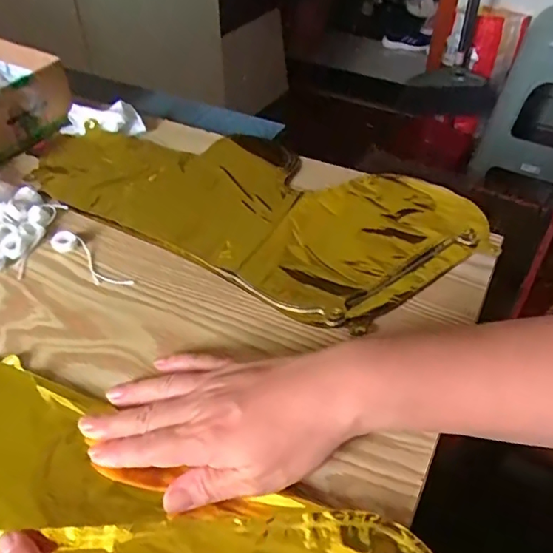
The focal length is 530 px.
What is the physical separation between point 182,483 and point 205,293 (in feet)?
0.55

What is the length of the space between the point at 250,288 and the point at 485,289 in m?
0.19

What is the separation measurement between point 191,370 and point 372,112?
6.235ft

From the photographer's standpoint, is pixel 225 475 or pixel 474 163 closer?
pixel 225 475

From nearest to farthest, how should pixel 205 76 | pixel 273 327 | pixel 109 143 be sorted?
pixel 273 327, pixel 109 143, pixel 205 76

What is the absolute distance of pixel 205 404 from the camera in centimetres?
30.5

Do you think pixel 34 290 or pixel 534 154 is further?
pixel 534 154

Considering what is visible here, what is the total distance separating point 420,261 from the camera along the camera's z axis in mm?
454

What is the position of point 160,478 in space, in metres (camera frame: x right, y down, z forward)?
(-0.070, 0.121, 0.319)

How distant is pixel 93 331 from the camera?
0.40 metres

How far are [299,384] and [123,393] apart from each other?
12.9cm

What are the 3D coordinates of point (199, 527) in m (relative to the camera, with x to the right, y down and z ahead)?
(-0.042, 0.138, 0.292)

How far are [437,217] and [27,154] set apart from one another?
432 mm

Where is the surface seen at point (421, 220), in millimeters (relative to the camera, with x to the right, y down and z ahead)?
(133, -51, 489)

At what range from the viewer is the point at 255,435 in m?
0.29

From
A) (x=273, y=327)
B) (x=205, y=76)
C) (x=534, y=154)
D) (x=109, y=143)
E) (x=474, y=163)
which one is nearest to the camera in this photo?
(x=273, y=327)

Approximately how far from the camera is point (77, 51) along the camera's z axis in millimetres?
1021

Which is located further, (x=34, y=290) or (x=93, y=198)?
(x=93, y=198)

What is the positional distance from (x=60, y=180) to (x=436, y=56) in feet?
6.71

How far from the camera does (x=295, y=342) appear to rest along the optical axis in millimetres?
393

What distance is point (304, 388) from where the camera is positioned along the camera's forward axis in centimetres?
28.7

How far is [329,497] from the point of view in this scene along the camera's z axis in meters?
0.31

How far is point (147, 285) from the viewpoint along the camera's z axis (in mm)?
438
